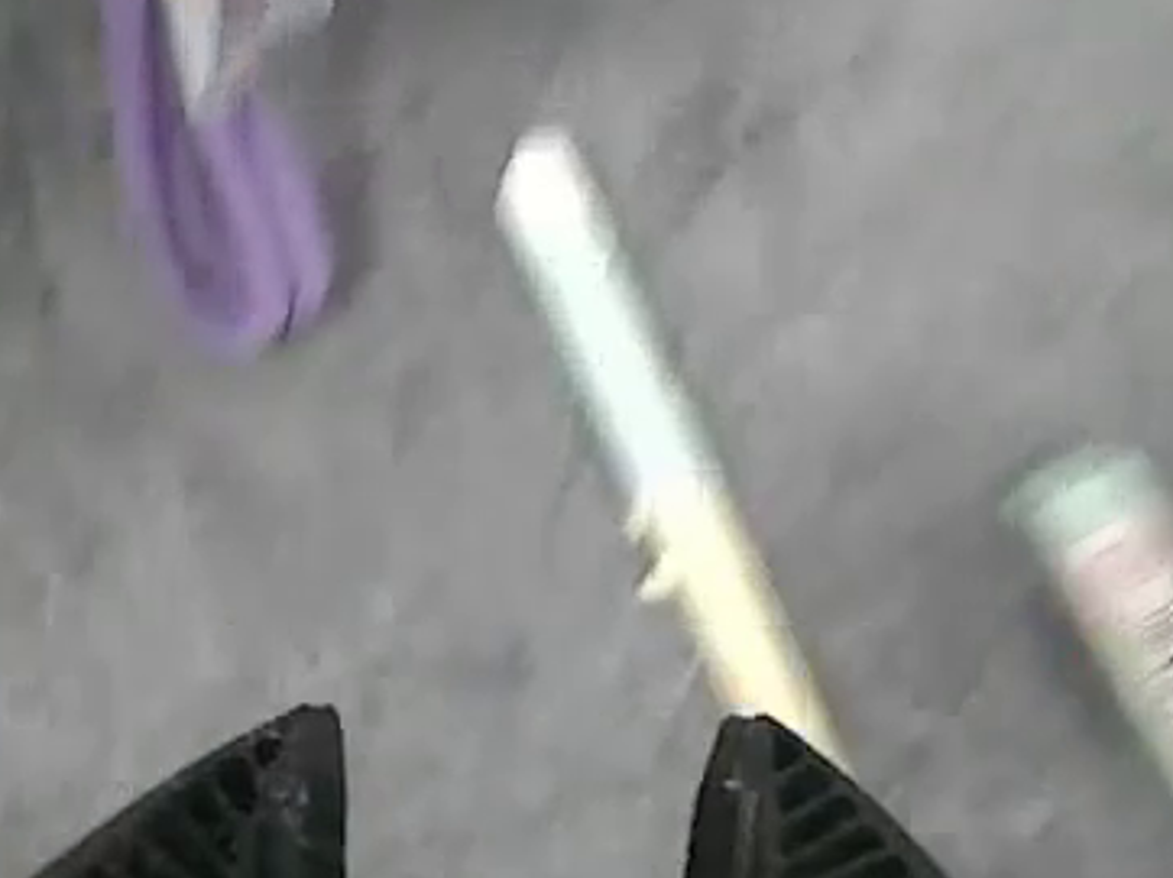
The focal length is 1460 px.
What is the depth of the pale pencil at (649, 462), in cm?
23.9
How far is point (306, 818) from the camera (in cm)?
11.7
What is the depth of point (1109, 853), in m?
0.266
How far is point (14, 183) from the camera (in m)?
0.232
